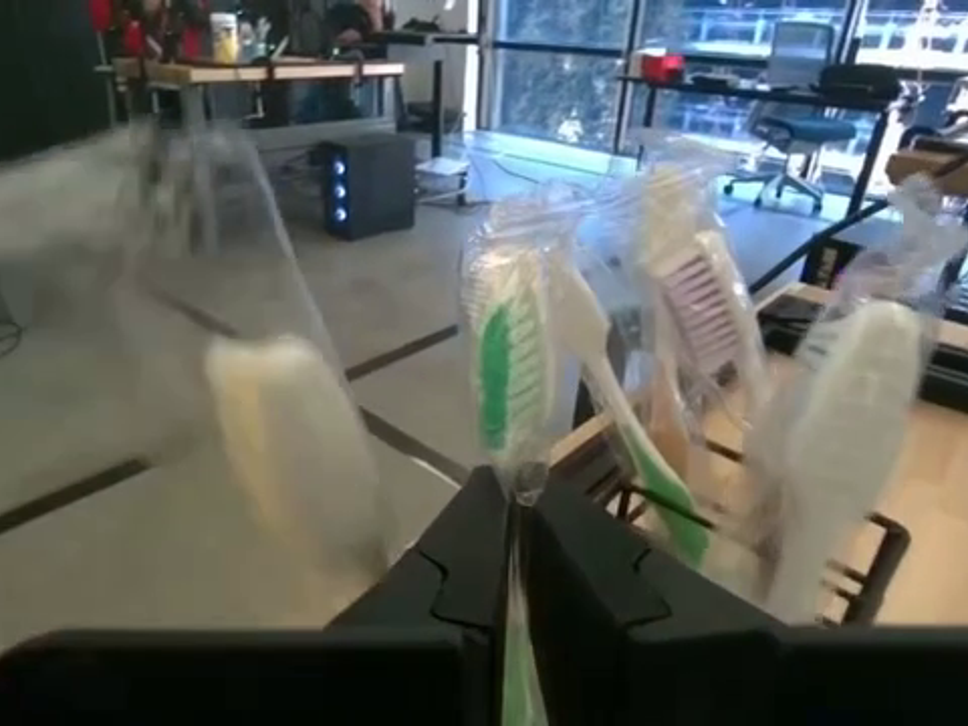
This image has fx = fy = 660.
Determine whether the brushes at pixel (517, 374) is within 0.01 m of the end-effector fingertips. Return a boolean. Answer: False
